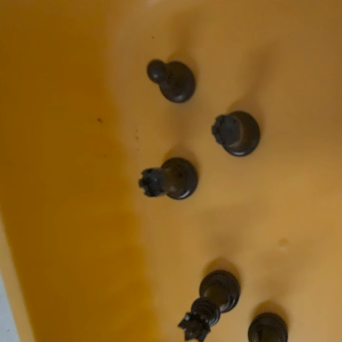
Need depth of the yellow tub at pixel (x=30, y=228) from the camera. (in centimeters)
around 12.5cm

How far from the camera would you say the spot at (x=196, y=179) is? (in centimeters)
around 15.8cm

In the actual world, the yellow tub at pixel (x=30, y=228) is how far from the spot at (x=182, y=288)? (in centimeters)
around 7.2cm

Estimate how far from the lens the spot at (x=168, y=8) is. (in centimeters)
around 15.8cm

In three-dimensional space, how far apart are the spot at (x=58, y=262) and the spot at (x=19, y=76)? (in centimeters)
around 5.8cm

The spot at (x=58, y=262) or the spot at (x=82, y=78), farther from camera?
the spot at (x=82, y=78)

Is the spot at (x=19, y=76) further back in the scene than the spot at (x=182, y=288)?
no

What distance is the spot at (x=325, y=103) from the camera at? (in centimeters)
around 13.6cm

